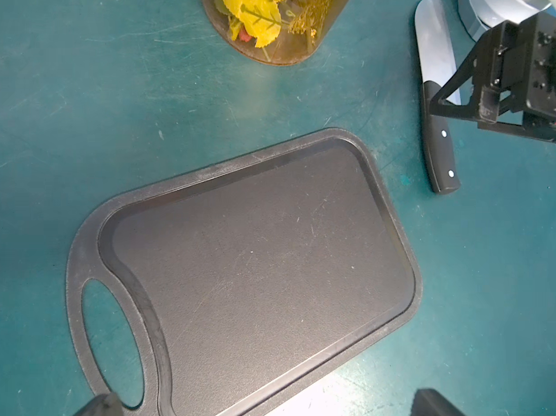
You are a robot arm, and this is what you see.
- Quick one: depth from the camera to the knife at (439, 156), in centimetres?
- About 33.7 cm.
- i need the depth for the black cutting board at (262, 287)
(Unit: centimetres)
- 27.0 cm.
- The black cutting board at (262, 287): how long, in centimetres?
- 31.1 cm, roughly.
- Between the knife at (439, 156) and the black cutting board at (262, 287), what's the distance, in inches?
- Best guess: 9.5 in.
